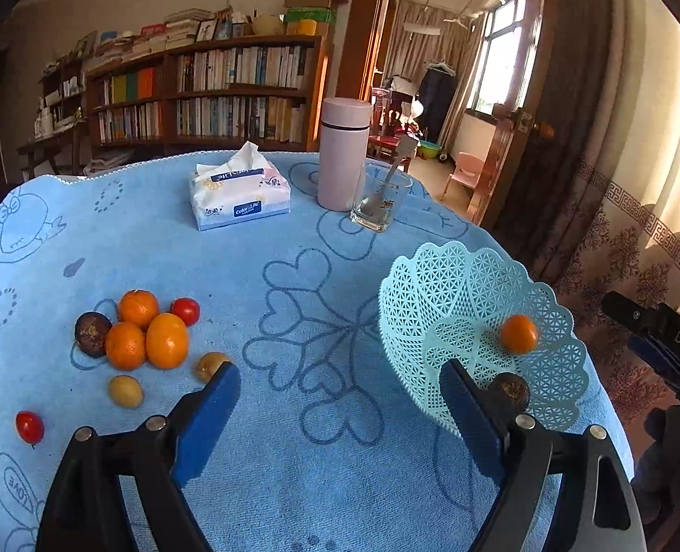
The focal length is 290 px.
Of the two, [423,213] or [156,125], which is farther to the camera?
[156,125]

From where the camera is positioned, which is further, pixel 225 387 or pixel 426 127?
pixel 426 127

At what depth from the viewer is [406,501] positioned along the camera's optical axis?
14.6 centimetres

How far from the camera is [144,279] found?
0.25 metres

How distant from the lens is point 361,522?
13.3cm

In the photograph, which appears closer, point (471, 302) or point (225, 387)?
point (225, 387)

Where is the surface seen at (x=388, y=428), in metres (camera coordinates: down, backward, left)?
(0.112, -0.188, -0.036)

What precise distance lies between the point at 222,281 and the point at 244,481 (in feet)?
0.61

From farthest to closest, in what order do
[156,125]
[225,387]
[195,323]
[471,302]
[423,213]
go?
1. [156,125]
2. [423,213]
3. [471,302]
4. [195,323]
5. [225,387]

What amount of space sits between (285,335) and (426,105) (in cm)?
461.0

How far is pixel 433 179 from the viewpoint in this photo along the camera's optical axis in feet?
10.35

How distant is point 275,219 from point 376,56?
136.0cm

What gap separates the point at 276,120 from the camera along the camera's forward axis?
3.803 ft

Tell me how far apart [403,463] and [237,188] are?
0.34 metres

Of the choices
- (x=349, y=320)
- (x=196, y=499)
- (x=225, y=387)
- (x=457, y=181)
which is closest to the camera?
(x=225, y=387)

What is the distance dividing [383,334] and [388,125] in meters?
3.12

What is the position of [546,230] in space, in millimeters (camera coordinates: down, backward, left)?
(-160, -780, -699)

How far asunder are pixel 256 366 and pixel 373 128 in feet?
9.69

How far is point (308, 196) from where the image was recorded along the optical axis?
431 millimetres

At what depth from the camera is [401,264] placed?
25.0 centimetres

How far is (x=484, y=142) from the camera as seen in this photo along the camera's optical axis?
3033 mm

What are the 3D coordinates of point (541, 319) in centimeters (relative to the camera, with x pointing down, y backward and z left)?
(4.5, -24.7, -21.5)

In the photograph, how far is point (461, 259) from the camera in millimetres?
287
